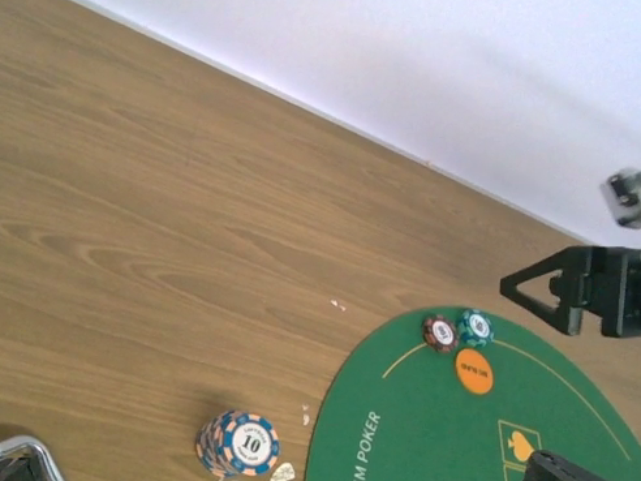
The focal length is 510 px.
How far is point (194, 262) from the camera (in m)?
0.444
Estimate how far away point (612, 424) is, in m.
0.596
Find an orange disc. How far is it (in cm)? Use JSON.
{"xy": [474, 370], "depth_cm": 53.1}
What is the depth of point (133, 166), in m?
0.462
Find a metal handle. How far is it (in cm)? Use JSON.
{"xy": [17, 445], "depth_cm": 31.1}
